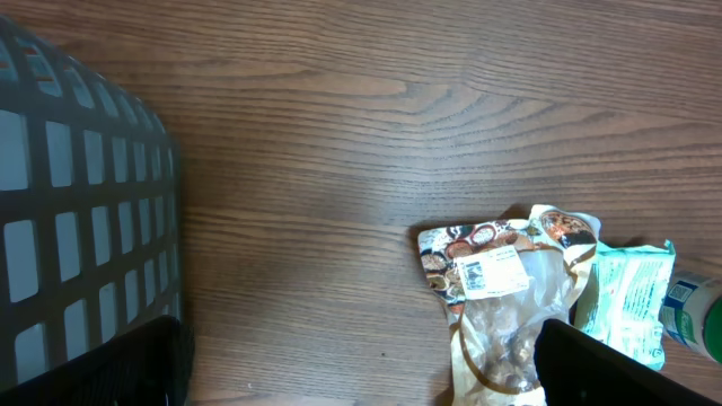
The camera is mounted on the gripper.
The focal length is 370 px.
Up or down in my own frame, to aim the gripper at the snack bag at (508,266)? down
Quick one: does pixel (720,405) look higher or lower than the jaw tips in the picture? lower
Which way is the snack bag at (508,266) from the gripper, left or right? right
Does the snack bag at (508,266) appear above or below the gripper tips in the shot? above
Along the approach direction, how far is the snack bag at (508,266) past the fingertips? 16.6cm
